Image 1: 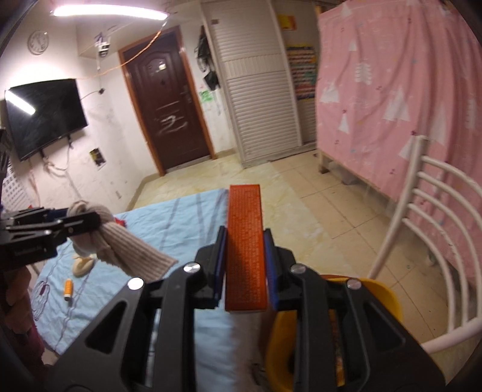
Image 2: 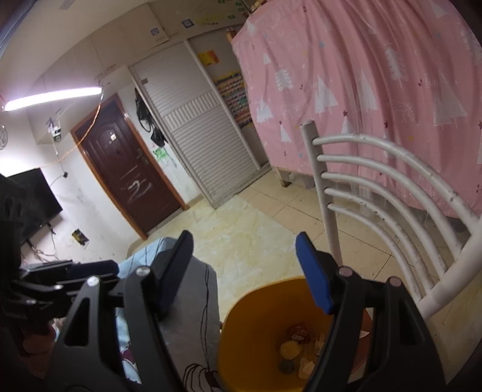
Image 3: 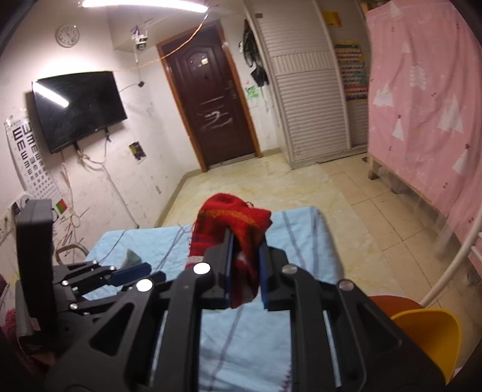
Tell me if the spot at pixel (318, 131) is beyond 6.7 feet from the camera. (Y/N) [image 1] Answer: N.
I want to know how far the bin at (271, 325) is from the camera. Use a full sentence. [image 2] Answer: The image puts the bin at (271, 325) at a depth of 1.1 feet.
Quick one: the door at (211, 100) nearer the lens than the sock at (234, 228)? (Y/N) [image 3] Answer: N.
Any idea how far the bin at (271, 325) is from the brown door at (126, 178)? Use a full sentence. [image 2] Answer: The distance separating the bin at (271, 325) and the brown door at (126, 178) is roughly 8.7 feet.
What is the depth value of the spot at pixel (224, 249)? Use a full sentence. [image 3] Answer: In camera coordinates, the spot at pixel (224, 249) has a depth of 0.3 feet.
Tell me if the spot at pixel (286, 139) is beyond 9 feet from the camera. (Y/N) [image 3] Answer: N.
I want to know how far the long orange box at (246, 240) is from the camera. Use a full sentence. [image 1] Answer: The estimated depth of the long orange box at (246, 240) from the camera is 0.4 feet.
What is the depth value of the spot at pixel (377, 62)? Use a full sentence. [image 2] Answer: The depth at the spot at pixel (377, 62) is 1.7 feet.
